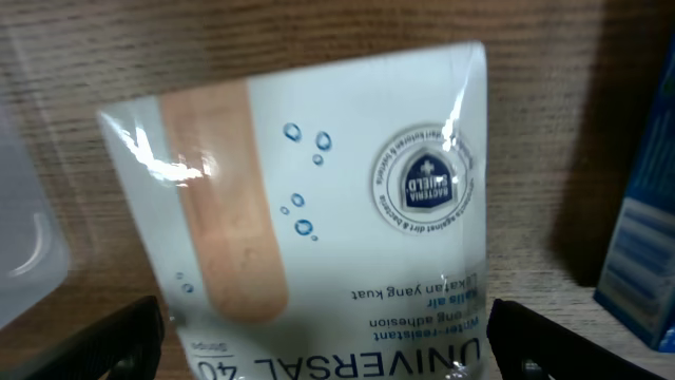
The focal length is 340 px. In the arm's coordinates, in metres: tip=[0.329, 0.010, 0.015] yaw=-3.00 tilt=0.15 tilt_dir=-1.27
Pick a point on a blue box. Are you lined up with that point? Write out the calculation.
Blue box: pixel (636, 286)
Spot straight below the gripper: (333, 314)
Gap right in the picture ≈ 0.086 m
Gap up in the picture ≈ 0.007 m
Picture right, in the arm's axes = (cos(yaw), sin(yaw)) = (cos(-3.00), sin(-3.00)) = (-0.990, -0.141)
Picture up, in the arm's axes = (-sin(yaw), cos(yaw)) = (0.141, -0.990)
Move = gap right × picture right + gap up × picture up = 0.086 × (-0.990, -0.141) + 0.007 × (0.141, -0.990) = (-0.084, -0.019) m
Target = tip + move = (0.329, 0.010) + (-0.084, -0.019) = (0.245, -0.009) m
Length of the move = √((-0.084)² + (-0.019)²) = 0.086 m
Lined up (within 0.02 m)? 0.086 ≥ 0.02, so no
